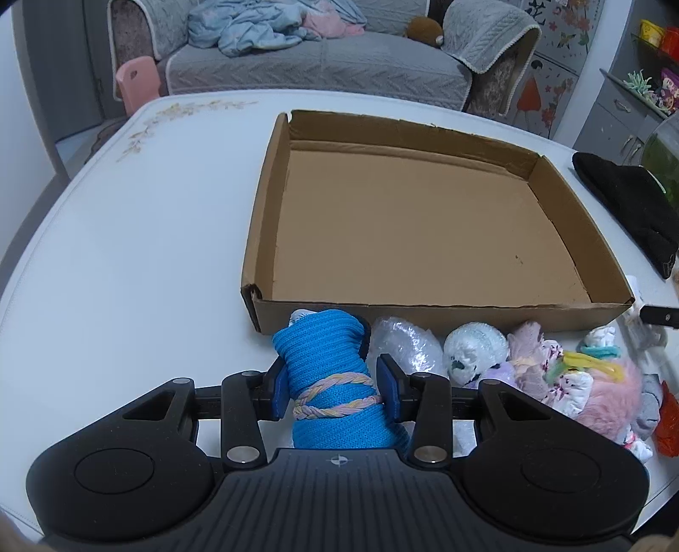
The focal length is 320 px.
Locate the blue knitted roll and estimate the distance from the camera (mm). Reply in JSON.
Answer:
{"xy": [327, 370], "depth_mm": 126}

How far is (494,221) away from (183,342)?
1.026 ft

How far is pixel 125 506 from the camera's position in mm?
38

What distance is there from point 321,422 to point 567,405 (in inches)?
6.49

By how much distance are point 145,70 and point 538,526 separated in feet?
4.17

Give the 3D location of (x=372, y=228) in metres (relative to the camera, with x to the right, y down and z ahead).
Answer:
(0.029, -0.053, 0.280)

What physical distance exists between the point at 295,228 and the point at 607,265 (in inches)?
12.23

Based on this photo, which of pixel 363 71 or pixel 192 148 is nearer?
pixel 192 148

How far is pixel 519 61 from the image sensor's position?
34.61 inches

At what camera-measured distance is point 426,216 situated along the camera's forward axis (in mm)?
296

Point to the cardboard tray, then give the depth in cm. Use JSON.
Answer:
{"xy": [425, 310], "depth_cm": 18.0}

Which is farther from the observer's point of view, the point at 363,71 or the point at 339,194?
the point at 363,71

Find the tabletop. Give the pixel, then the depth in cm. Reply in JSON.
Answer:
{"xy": [127, 255], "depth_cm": 24.3}

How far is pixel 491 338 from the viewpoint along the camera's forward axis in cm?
17.8

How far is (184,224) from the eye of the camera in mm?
269

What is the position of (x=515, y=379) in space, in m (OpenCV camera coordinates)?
(0.112, 0.058, 0.174)

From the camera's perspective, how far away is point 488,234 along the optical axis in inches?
11.50

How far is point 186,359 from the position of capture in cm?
19.9

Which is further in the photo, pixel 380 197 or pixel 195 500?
pixel 380 197

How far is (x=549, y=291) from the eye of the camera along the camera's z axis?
0.849ft
